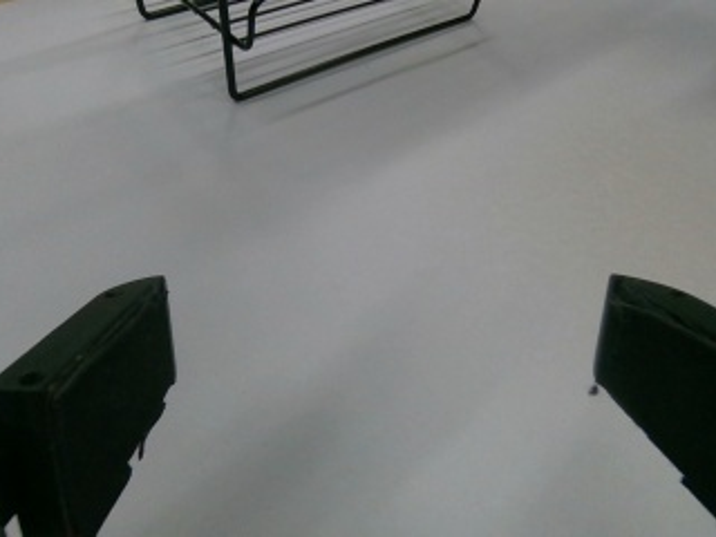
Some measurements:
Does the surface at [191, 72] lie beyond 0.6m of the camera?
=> nope
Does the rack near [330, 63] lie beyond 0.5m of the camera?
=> nope
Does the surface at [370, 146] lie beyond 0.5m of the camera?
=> nope
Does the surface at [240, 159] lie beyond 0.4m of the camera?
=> nope
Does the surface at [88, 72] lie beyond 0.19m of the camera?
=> yep
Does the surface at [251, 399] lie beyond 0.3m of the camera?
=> nope
